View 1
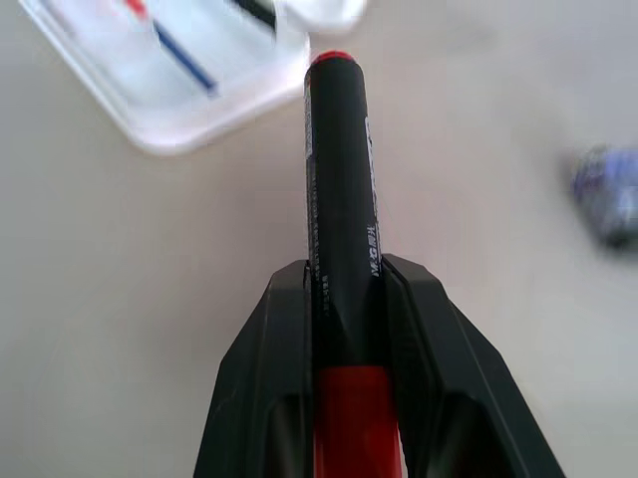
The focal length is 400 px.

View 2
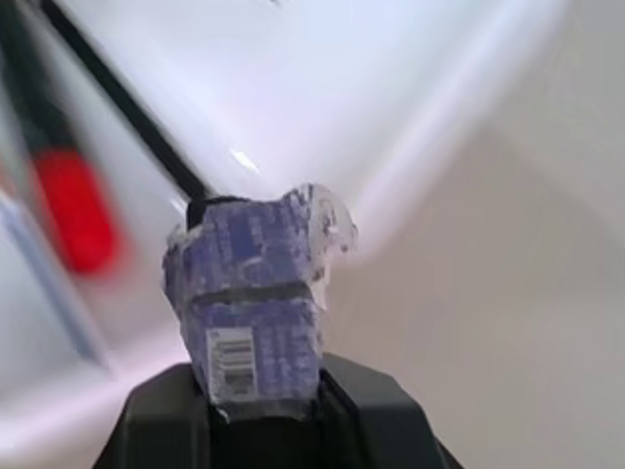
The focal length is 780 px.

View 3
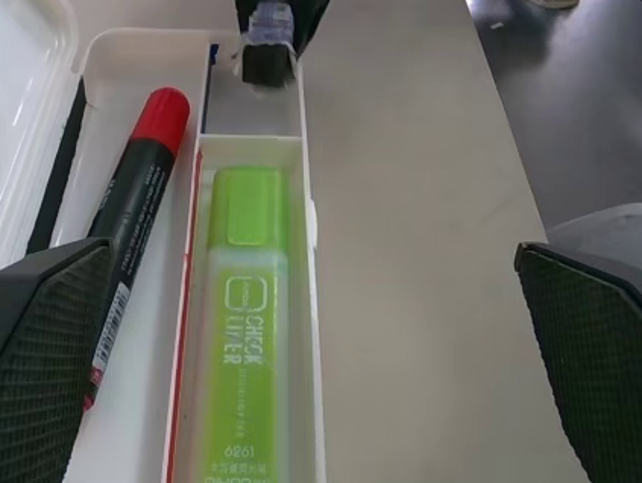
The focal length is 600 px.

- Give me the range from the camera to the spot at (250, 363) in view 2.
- Looks like 8.3 cm.
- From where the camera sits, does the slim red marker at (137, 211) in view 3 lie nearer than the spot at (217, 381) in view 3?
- nope
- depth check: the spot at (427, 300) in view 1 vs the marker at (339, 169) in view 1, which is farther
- My answer is the marker at (339, 169) in view 1.
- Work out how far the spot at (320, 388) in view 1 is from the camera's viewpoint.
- Looks like 7.4 cm.
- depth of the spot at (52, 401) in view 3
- Roughly 7.2 cm from the viewpoint.
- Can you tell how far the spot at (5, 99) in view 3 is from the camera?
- It's roughly 18.1 cm from the lens.
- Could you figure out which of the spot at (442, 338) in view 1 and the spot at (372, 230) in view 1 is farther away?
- The spot at (372, 230) in view 1 lies farther out.
